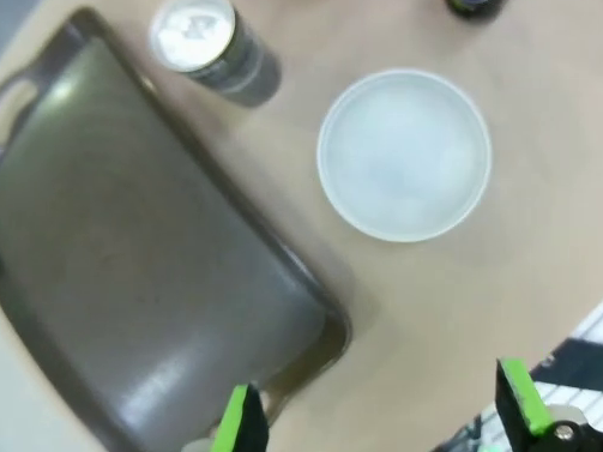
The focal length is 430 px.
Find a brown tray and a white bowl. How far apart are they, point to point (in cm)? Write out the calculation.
Brown tray: pixel (146, 285), depth ≈ 32.7 cm
White bowl: pixel (404, 148), depth ≈ 30.0 cm
Difference in the image plane ≈ 22.9 cm
Depth difference = 32.7 - 30.0 = 2.7 cm
Distance = √(difference in the image plane² + depth difference²) = √(22.9² + 2.7²) = 23.1 cm
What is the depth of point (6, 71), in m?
0.306
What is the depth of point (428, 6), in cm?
32.2
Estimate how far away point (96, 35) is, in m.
0.309
